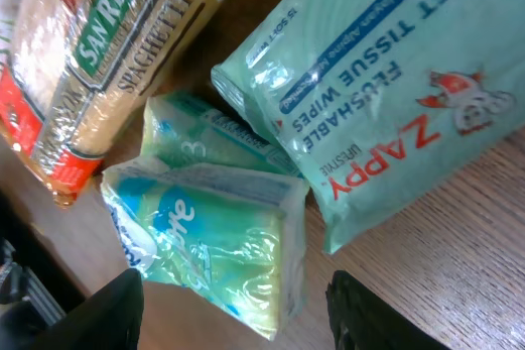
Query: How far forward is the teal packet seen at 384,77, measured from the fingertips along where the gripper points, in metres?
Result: 0.008 metres more.
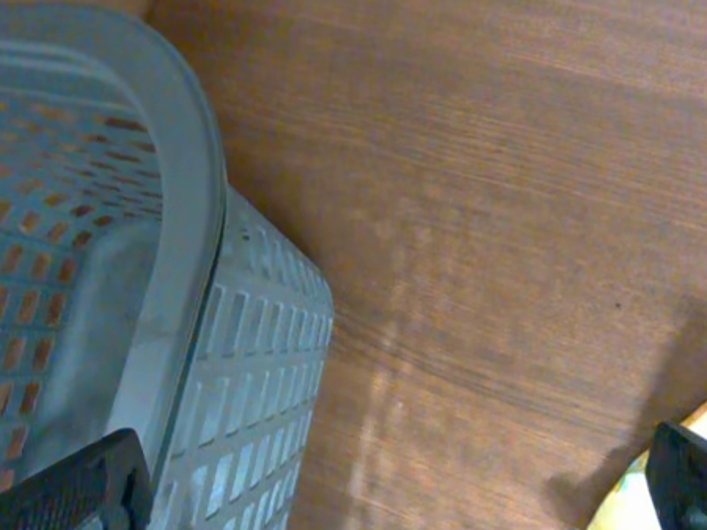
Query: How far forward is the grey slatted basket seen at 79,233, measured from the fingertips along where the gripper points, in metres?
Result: 0.316 metres more.
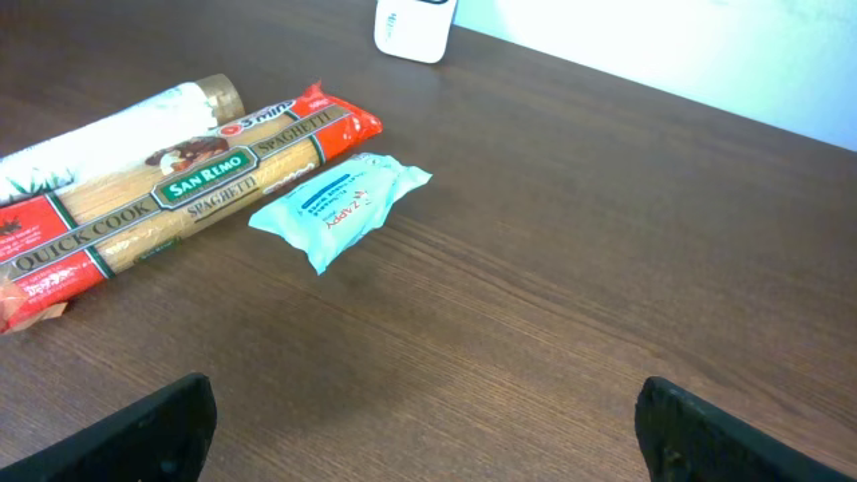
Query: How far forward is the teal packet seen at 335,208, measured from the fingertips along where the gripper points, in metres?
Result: 0.233 metres more.
